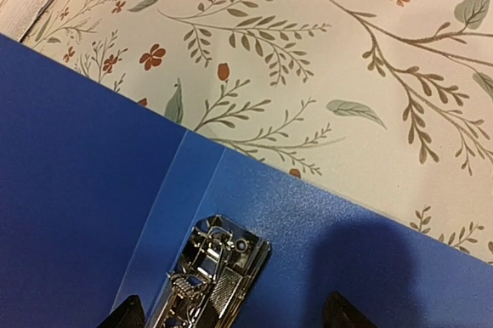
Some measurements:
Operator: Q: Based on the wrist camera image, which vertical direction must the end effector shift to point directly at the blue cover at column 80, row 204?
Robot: Up
